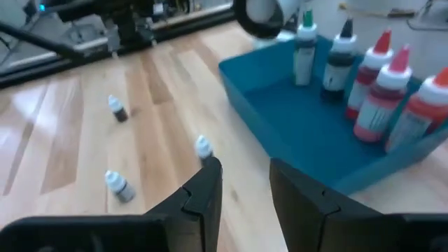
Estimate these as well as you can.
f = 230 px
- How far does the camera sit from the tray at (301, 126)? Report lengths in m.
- About 0.332 meters.
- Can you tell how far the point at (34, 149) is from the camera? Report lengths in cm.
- About 37.2 centimeters.
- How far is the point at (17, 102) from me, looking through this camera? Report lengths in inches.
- About 19.5 inches.
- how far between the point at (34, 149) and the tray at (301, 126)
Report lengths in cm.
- About 42.8 centimeters.
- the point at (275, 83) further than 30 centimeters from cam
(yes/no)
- Yes.
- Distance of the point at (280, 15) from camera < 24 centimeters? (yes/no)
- No.
